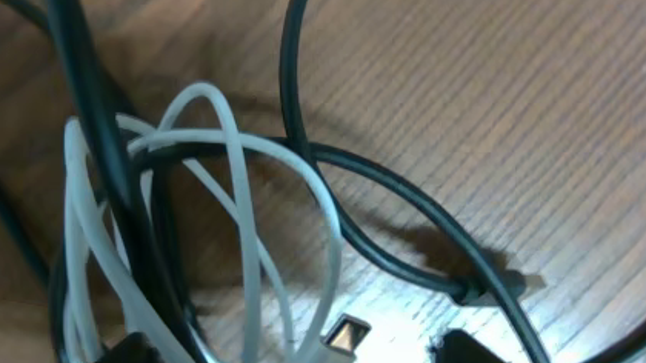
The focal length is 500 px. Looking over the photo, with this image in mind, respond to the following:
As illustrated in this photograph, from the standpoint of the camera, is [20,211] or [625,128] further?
[625,128]

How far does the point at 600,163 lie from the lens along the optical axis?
17.1cm

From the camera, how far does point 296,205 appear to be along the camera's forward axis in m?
0.156

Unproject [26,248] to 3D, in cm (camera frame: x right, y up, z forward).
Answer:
(-8.7, -2.0, 14.2)

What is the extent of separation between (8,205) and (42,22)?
5.5cm

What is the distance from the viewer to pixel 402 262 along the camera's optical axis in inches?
6.22

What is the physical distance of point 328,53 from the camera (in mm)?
157

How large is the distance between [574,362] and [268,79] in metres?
0.138

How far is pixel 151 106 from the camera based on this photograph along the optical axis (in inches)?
5.85

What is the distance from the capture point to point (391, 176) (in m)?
0.156

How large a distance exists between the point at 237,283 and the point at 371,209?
4.8 cm

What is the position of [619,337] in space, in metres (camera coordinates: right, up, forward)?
(0.100, -0.053, 0.173)

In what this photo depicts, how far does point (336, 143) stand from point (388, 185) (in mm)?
21

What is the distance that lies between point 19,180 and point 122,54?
4.8 cm

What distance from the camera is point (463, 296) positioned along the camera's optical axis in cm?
16.2

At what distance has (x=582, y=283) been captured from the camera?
0.560ft

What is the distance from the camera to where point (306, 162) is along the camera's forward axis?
0.146 meters

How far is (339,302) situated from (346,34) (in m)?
0.084

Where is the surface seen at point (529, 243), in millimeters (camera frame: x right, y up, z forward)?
(68, -21, 168)

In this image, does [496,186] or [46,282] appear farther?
[496,186]

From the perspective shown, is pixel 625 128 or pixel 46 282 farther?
pixel 625 128
